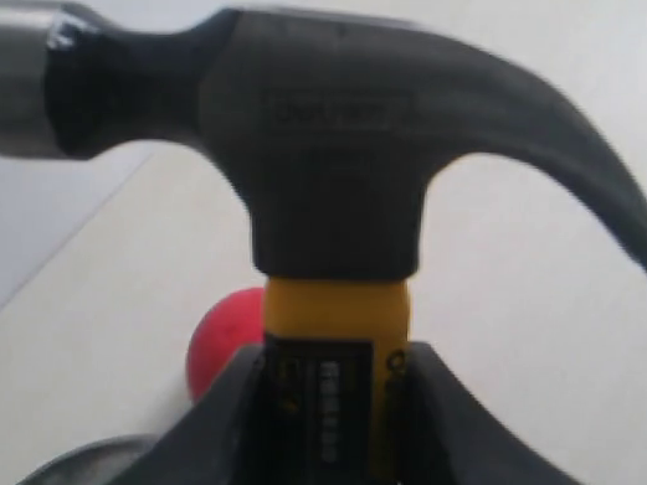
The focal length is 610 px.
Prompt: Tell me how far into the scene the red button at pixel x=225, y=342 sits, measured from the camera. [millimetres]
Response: roughly 350 mm

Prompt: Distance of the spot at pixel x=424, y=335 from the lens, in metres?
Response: roughly 0.39 m

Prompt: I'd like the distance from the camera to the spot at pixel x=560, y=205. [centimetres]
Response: roughly 41 cm

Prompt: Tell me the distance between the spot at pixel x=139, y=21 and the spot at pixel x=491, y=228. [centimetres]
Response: roughly 31 cm

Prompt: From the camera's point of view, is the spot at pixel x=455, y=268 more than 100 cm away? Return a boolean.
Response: false

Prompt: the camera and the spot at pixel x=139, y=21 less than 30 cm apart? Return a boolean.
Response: false

